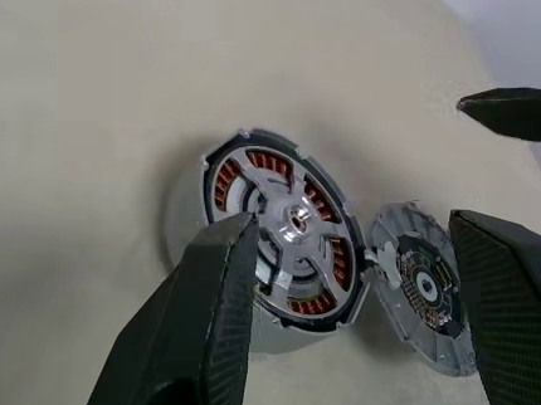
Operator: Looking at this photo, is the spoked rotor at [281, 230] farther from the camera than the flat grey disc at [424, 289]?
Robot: No
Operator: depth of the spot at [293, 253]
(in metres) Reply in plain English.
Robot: From where the picture was taken, the spot at [293, 253] is about 0.175 m away.
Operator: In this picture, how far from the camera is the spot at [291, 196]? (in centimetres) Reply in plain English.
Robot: The camera is separated from the spot at [291, 196] by 18.8 cm.
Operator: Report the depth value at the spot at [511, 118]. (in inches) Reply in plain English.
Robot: Looking through the camera, the spot at [511, 118] is about 8.3 in away.
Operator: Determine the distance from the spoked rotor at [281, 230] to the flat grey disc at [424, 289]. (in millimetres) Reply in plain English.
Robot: The distance from the spoked rotor at [281, 230] to the flat grey disc at [424, 289] is 82 mm.
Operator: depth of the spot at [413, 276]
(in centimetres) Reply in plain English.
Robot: From where the picture was taken, the spot at [413, 276] is about 21.7 cm away.
